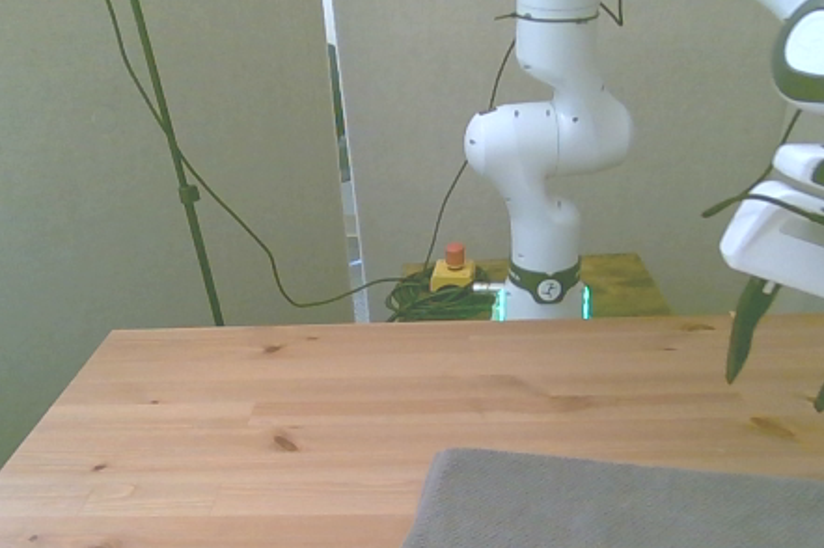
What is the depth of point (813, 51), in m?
0.567
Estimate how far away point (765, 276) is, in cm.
60.6
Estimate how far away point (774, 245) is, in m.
0.588
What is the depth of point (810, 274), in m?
0.594
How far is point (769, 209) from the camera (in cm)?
57.1
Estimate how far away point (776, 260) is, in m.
0.592
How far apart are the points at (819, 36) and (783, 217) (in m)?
0.139
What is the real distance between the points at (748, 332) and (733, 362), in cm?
3.1
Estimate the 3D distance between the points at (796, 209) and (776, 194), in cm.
2.6
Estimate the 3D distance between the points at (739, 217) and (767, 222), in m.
0.027
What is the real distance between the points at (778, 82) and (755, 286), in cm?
16.9
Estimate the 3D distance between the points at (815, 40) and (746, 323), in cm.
22.6
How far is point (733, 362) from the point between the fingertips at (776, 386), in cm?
5.1
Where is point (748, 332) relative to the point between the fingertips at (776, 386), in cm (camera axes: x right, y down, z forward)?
-3.8, -4.7, -2.9
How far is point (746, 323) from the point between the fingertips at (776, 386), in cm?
7.5
